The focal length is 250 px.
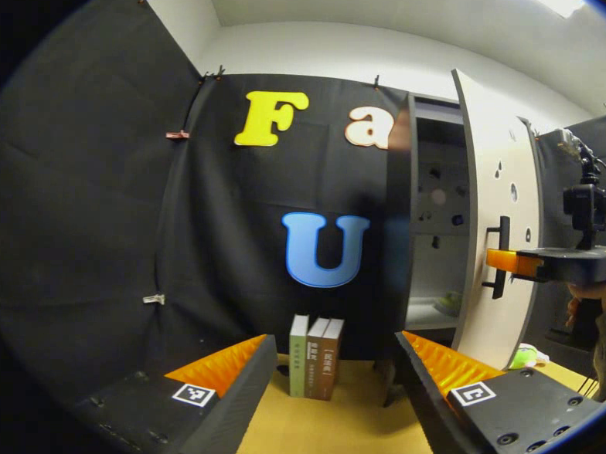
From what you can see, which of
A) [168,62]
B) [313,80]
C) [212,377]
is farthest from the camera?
[313,80]

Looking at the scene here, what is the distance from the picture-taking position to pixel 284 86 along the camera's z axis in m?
0.908

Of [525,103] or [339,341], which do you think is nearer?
[339,341]

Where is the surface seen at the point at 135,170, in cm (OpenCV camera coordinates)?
(-51.7, -18.8, 61.0)

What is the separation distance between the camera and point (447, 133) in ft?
2.051

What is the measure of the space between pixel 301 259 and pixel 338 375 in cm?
49.8

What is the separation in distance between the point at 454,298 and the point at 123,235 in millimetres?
970

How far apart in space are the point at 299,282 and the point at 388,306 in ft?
1.271

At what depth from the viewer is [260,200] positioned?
0.891 m

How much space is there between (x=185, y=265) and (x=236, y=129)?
61.1 centimetres

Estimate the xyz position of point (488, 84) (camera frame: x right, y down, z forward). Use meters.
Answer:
(1.179, -1.075, 1.012)

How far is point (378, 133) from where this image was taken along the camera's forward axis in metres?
0.935

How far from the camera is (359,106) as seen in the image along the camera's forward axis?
93.9 cm

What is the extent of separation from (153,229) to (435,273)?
0.981 meters

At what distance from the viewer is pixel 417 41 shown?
1037 mm

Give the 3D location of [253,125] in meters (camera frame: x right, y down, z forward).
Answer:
(-0.202, -0.446, 0.879)

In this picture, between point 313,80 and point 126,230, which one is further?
point 313,80

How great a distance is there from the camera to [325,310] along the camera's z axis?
919mm

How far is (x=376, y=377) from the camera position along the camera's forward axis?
0.702m

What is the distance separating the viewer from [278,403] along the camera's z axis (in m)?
0.527

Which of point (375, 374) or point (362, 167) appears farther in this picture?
point (362, 167)

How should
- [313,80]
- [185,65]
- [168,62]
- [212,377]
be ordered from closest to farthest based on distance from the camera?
[212,377], [168,62], [185,65], [313,80]

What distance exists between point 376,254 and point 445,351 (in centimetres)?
85.3
